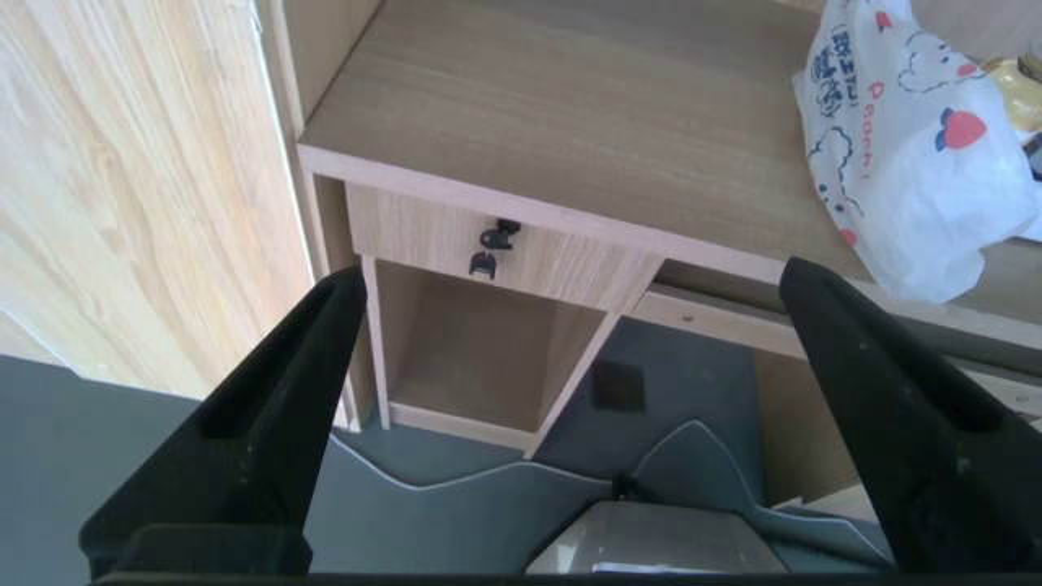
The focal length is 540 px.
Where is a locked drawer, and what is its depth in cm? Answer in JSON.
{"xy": [417, 233], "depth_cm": 45.2}
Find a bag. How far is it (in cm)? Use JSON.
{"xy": [920, 171], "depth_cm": 35.1}
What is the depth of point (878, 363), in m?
0.093
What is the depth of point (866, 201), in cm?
38.6
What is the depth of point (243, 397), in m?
0.090
